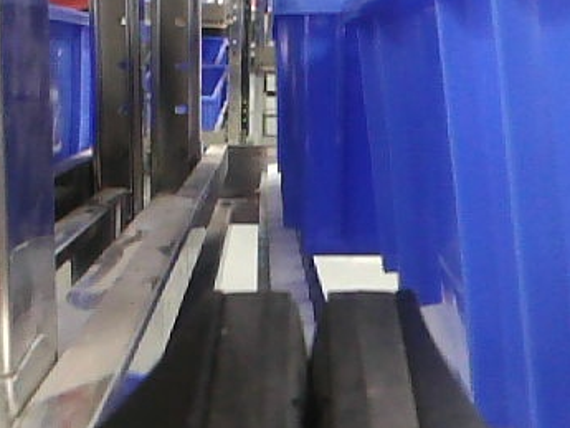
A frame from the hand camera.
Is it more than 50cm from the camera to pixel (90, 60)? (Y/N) Y
